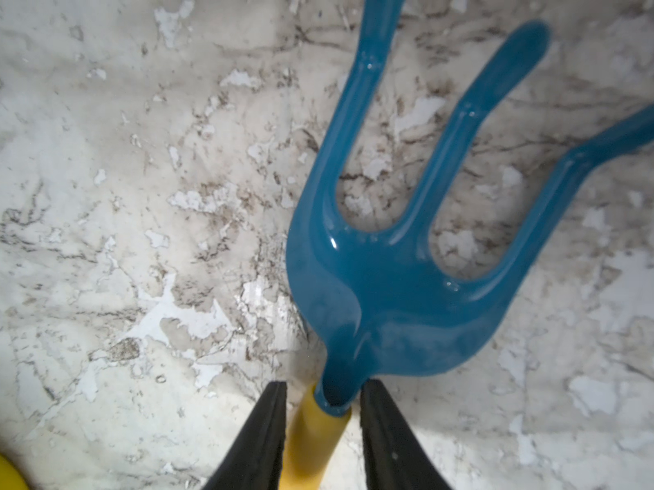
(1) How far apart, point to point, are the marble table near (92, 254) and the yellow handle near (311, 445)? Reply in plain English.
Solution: Around 10.9cm, point to point.
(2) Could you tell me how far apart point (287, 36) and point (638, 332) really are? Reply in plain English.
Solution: About 13.8cm.
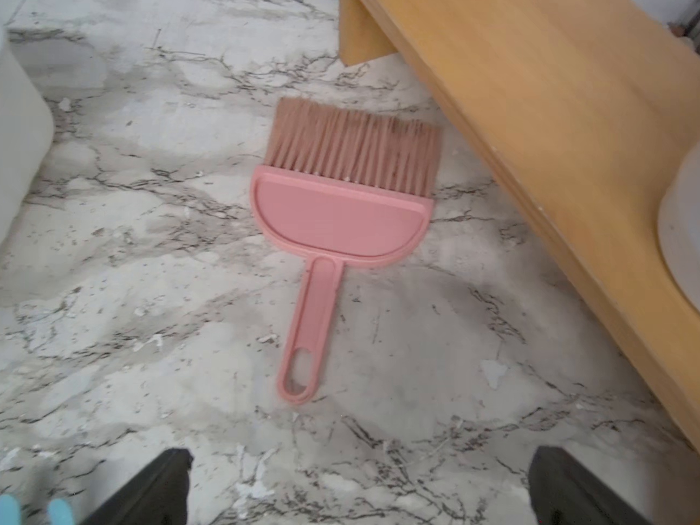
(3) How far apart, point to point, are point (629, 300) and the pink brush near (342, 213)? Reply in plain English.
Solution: Around 15.5cm, point to point.
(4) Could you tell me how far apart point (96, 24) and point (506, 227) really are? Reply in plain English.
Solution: About 36.8cm.
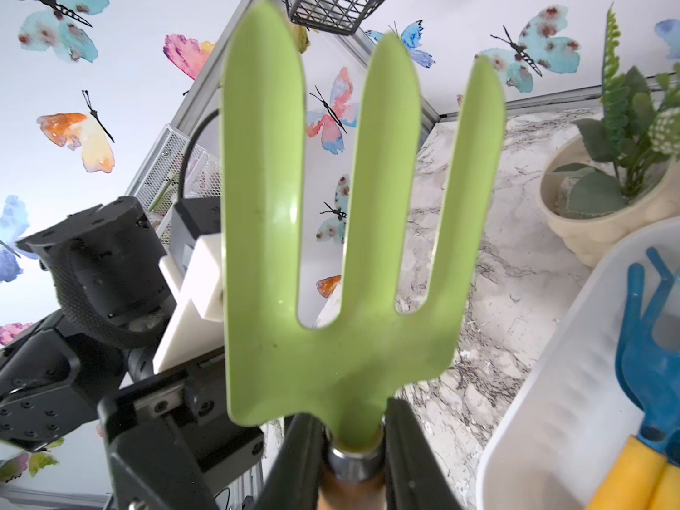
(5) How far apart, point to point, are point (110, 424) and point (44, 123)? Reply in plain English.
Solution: Around 56.2cm, point to point.
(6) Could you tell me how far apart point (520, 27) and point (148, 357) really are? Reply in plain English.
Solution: About 49.9cm.
